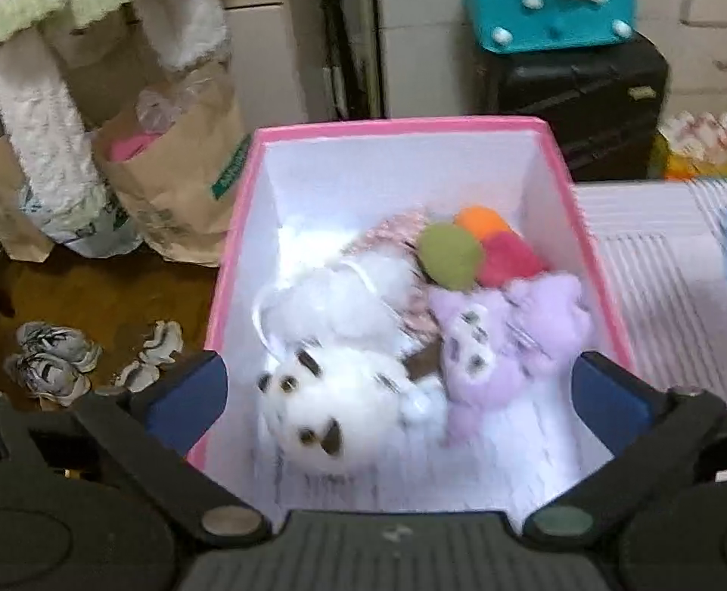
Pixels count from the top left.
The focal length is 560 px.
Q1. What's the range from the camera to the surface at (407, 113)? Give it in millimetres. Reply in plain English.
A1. 1185 mm from the camera.

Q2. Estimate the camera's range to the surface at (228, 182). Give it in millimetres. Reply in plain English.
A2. Maybe 1087 mm.

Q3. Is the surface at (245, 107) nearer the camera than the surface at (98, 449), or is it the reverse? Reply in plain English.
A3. Closer: the surface at (98, 449)

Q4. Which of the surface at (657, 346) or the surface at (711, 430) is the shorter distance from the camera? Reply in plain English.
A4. Going with the surface at (711, 430).

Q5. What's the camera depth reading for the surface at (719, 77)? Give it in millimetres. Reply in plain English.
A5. Estimated at 1107 mm.

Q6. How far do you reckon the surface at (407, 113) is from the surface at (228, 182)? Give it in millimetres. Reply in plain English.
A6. Estimated: 417 mm.

